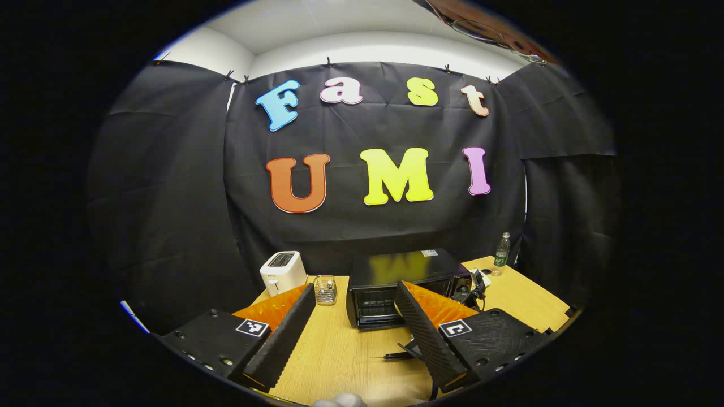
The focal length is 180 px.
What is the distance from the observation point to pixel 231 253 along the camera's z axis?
662mm

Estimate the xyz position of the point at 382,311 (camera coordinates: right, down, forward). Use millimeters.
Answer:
(64, 339, 435)

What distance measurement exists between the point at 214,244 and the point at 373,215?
2.447ft

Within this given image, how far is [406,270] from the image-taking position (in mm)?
442

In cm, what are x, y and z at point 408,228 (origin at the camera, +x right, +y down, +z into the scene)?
(22.0, 11.2, 79.5)

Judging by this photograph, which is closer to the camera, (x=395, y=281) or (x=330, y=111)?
(x=395, y=281)

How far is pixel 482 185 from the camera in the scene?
2.571 ft

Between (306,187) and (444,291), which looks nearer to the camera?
(444,291)

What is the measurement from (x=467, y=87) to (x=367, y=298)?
4.263 feet

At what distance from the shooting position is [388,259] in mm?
524

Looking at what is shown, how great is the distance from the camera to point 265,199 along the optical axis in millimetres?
754

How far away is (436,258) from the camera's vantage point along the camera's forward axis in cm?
49.0

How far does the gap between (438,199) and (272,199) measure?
0.770 m

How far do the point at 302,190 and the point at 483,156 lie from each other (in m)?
0.942

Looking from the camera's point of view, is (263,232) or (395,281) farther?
(263,232)

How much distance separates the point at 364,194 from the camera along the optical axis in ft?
2.571

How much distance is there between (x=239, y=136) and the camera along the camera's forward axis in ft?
2.254

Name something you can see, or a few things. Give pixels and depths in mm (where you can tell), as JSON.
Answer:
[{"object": "white toaster", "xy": [281, 271], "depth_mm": 505}, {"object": "small glass jar", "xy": [324, 289]}, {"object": "bottle", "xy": [501, 252], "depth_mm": 519}, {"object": "black electric oven", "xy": [396, 270], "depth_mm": 449}]
